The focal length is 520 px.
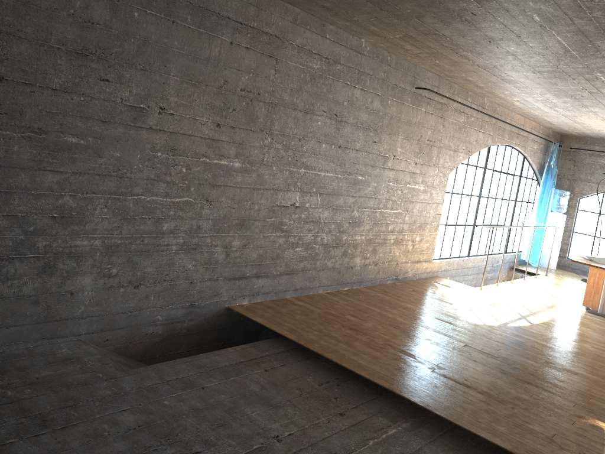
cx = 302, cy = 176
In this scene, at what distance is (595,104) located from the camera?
6.25 m

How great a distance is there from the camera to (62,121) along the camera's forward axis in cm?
306

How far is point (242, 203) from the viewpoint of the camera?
422 cm

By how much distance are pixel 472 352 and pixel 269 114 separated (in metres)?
2.54

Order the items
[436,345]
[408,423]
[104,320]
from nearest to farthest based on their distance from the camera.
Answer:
[408,423], [104,320], [436,345]

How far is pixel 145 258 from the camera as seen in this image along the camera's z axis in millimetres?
3628

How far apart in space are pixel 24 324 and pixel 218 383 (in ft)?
3.94

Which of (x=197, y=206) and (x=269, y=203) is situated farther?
(x=269, y=203)

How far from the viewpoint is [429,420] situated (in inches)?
122

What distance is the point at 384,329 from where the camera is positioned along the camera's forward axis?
4.40 meters

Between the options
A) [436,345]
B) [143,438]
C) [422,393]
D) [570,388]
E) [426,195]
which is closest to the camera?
[143,438]

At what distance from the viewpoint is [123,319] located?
3.58m

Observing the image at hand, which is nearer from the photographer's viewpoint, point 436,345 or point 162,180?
point 162,180

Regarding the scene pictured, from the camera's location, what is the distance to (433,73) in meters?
6.11

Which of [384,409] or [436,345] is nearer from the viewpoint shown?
[384,409]

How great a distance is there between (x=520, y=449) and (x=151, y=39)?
3237mm

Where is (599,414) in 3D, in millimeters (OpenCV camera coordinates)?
(1956, 1563, 3429)

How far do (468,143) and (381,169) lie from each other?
2.07m

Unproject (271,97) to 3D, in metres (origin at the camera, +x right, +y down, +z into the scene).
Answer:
(-0.25, -0.65, 4.26)

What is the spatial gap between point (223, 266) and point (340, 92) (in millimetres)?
1954

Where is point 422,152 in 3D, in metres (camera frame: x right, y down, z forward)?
(1.44, -0.28, 6.23)

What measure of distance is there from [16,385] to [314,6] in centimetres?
325

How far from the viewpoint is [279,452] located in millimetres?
2505
